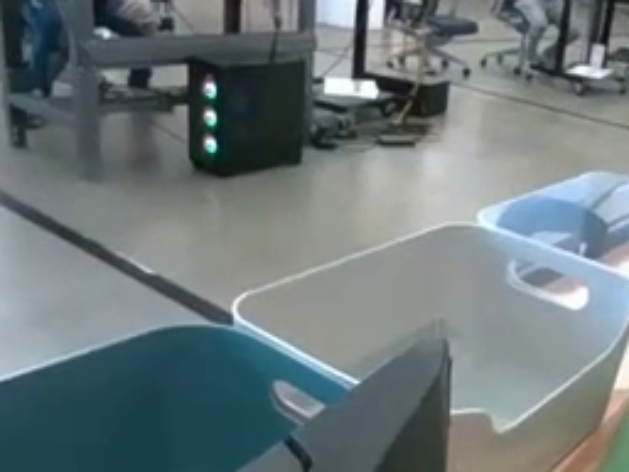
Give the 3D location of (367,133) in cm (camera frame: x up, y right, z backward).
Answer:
(58.0, 31.3, -461.1)

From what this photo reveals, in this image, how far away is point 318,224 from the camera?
3.253 m

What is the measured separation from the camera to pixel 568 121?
16.836 feet

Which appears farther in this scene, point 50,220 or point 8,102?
point 8,102

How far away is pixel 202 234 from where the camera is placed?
3.110 metres

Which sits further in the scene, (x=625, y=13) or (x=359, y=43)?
(x=625, y=13)

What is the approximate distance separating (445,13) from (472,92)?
0.883m

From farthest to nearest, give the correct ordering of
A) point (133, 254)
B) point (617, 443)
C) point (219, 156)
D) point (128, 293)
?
point (219, 156) → point (133, 254) → point (128, 293) → point (617, 443)

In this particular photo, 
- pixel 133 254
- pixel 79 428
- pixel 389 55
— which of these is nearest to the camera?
pixel 79 428

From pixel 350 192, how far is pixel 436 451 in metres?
3.553

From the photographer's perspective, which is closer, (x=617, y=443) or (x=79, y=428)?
(x=79, y=428)

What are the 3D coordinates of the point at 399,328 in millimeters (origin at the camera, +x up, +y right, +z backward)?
(-56, 52, -482)

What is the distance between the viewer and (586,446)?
0.407 metres

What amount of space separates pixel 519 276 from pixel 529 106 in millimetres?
5260

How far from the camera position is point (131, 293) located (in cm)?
261.2

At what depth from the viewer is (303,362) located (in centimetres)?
33.5

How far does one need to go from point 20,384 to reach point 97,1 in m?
3.658

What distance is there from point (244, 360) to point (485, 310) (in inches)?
7.70

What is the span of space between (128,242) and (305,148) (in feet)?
4.736

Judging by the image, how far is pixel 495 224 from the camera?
536mm

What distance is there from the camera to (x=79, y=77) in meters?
3.610

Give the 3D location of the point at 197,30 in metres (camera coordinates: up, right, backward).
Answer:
(1.007, -0.544, -4.174)

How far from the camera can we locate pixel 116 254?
9.503 feet
